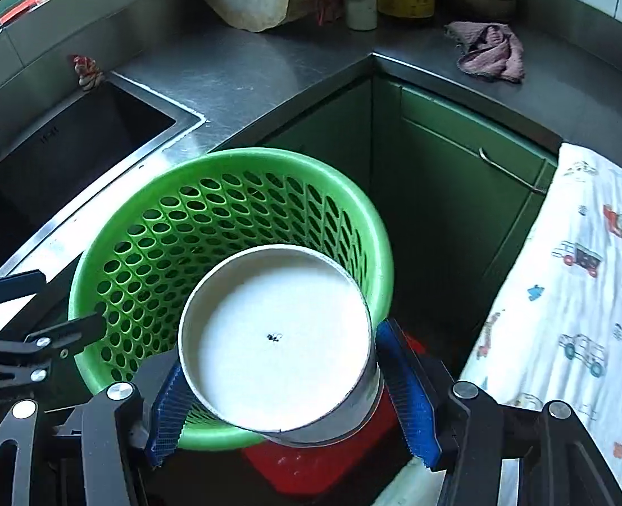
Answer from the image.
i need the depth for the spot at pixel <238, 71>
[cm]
48.6
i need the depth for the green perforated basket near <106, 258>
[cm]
28.6
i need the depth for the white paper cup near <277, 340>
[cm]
9.0
